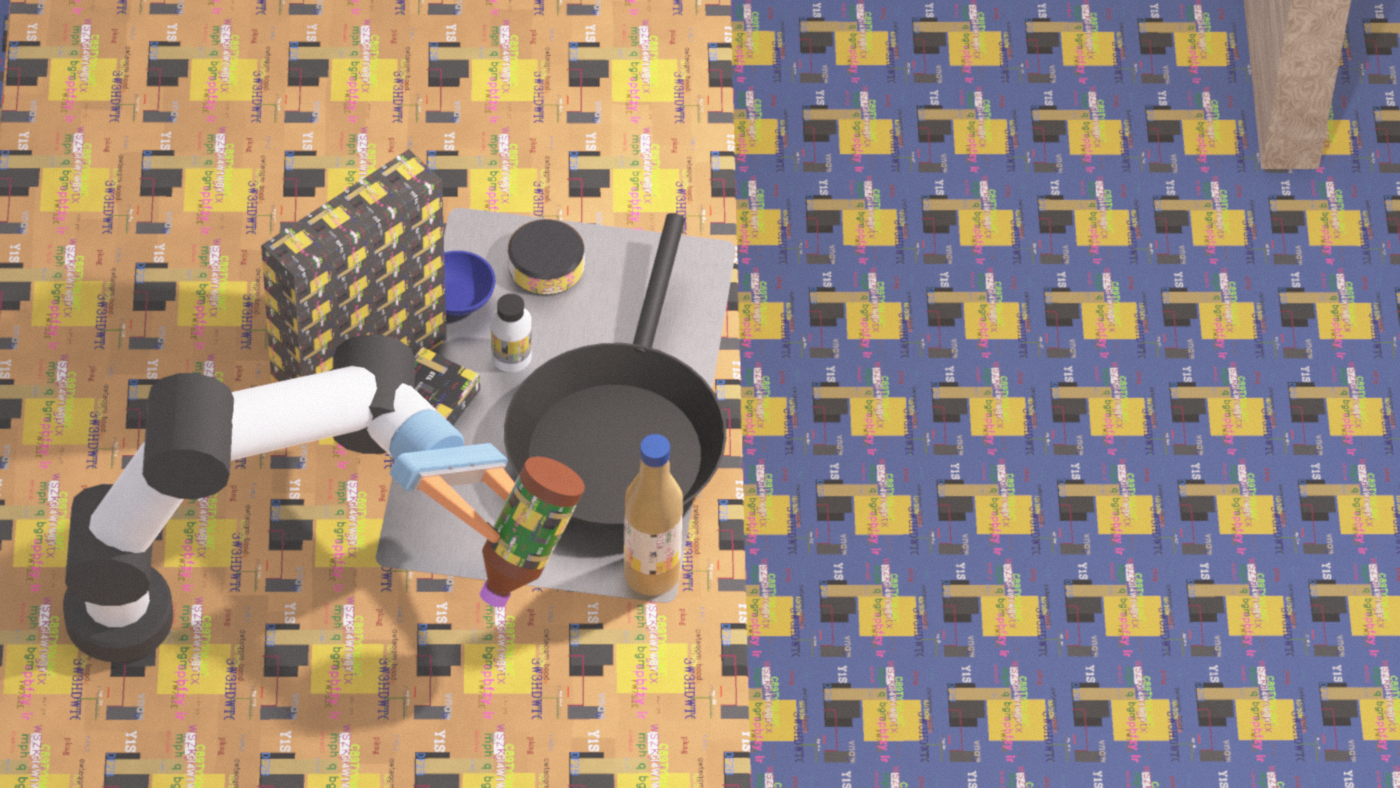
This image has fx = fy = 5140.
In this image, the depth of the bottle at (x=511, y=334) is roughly 18.3 feet.
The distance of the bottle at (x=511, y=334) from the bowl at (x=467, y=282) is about 0.5 feet.
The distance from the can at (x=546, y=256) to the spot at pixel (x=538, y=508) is 1.7 feet.
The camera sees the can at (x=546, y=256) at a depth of 18.6 feet.
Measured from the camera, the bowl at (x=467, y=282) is 18.7 feet away.
